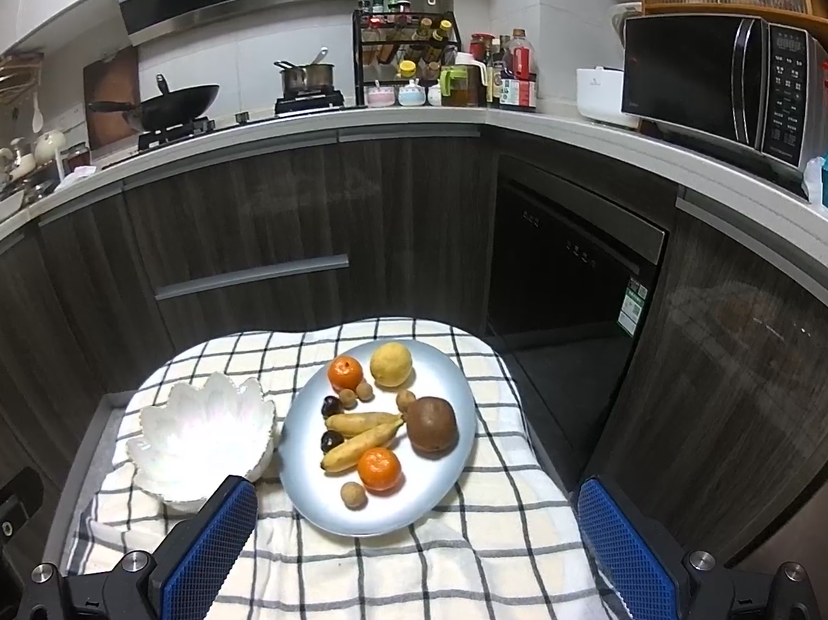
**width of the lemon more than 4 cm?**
yes

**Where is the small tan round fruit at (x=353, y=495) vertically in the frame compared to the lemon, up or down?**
down

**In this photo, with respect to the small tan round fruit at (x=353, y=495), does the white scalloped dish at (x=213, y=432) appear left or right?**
left

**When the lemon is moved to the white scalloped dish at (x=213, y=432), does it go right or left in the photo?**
left

